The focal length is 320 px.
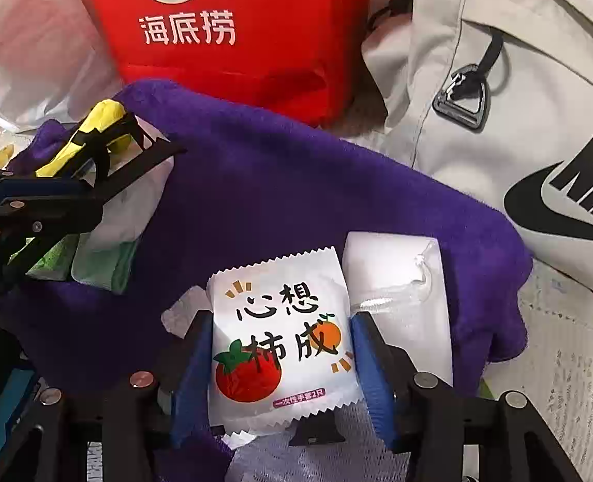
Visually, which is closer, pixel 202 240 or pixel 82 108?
pixel 202 240

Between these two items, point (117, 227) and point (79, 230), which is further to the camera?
point (117, 227)

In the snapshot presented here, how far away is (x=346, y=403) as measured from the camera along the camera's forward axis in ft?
0.33

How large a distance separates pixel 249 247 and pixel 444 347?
120 mm

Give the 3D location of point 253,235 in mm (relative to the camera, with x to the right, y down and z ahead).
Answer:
(-26, -3, 190)

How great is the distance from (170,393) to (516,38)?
22.0 cm

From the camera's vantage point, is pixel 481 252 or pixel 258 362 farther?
pixel 481 252

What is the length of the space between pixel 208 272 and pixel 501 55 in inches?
8.32

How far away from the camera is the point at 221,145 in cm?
22.9

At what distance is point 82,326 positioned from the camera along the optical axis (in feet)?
0.51

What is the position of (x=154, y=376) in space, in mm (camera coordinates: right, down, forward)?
(-38, 37, 74)

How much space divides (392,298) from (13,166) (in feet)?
0.92

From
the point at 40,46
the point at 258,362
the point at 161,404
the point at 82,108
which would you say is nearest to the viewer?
the point at 161,404

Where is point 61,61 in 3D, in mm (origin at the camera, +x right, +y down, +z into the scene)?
(-237, -182, 219)

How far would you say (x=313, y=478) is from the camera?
0.339ft

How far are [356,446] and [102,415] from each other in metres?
0.09

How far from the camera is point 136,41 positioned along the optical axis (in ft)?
0.70

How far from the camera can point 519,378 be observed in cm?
14.3

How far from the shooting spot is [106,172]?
163 millimetres

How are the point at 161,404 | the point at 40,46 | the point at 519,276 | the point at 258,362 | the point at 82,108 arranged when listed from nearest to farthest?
the point at 161,404 < the point at 258,362 < the point at 519,276 < the point at 40,46 < the point at 82,108

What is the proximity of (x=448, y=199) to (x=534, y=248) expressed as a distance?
0.246ft

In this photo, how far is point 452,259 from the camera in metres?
0.16

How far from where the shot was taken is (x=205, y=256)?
0.18 metres
